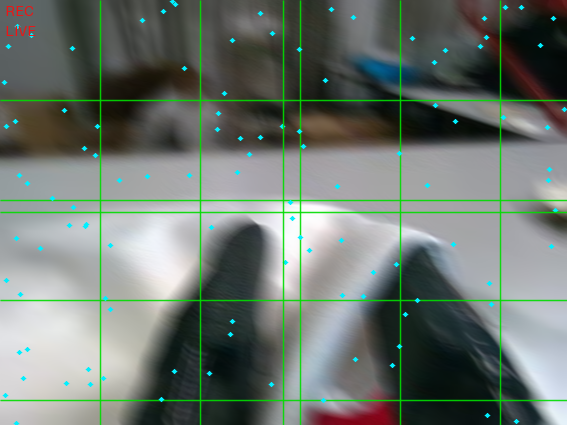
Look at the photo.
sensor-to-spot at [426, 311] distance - 64mm
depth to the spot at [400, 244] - 76mm
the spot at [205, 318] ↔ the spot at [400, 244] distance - 42mm
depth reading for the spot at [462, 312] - 63mm
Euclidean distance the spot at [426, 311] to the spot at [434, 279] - 7mm
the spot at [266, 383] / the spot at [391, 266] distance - 33mm
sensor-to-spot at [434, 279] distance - 68mm
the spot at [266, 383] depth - 67mm
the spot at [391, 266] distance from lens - 74mm
